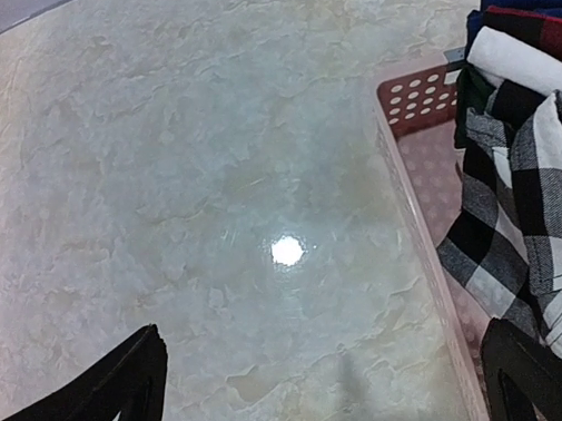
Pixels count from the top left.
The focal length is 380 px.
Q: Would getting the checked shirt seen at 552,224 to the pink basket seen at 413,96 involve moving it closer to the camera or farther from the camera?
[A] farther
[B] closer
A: A
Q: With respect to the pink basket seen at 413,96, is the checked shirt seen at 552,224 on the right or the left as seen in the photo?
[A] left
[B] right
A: B
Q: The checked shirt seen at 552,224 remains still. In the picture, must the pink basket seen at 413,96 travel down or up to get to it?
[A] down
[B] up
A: A
